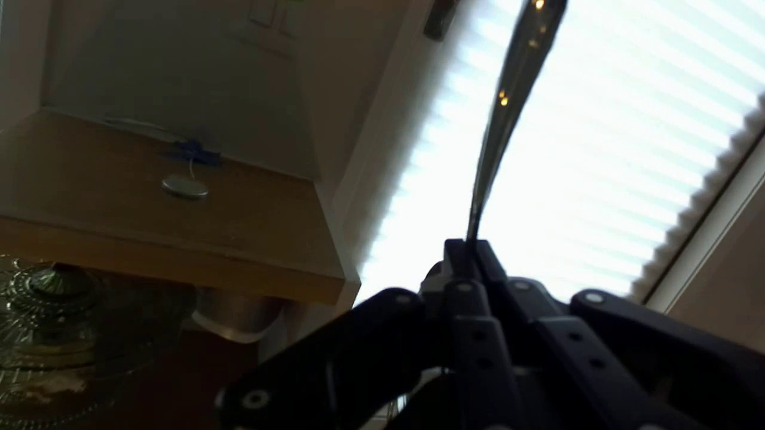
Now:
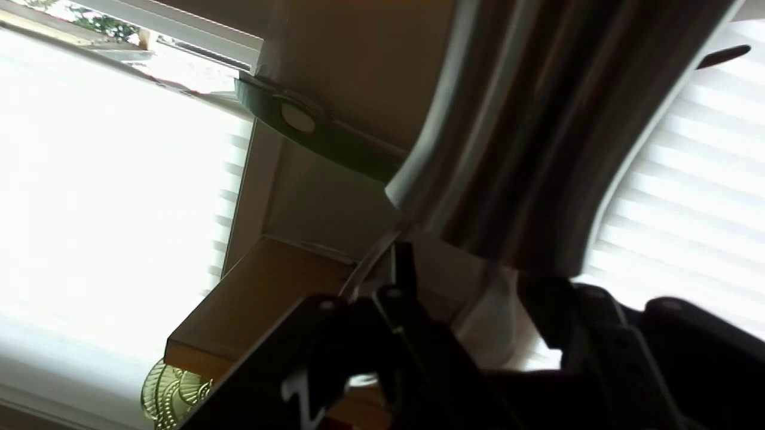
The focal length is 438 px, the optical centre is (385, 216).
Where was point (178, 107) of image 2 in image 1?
out of view
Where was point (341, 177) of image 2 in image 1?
[148, 30]
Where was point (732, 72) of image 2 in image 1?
out of view
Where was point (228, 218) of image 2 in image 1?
out of view
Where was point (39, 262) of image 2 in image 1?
out of view
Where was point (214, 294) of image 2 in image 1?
out of view
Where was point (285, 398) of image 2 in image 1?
on the gripper
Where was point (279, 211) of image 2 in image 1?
[64, 75]
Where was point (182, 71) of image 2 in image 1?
out of view
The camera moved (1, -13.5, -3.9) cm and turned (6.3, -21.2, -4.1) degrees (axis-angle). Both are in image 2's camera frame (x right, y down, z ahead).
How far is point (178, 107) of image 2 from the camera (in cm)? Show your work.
Match in image 1: out of view, so can't triangulate
Depth ≈ 80.2 cm
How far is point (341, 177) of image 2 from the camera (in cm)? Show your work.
Match in image 1: (148, 30)
Lens distortion: small
Corrected for the turn = (148, 30) rotated by (-6.3, 21.2, 4.1) degrees = (344, 93)
Parallax in y = 93 − 177 = -84 px
Pixels from centre = 93 − 216 = -123 px
Depth = (focal length × move down − pixels from centre × move ahead) / parallax = (438 × (-13.5) − (-123) × (-3.9)) / (-84) = (-5913 − 479.7) / (-84) = -6392.7 / (-84) = 76.1 cm
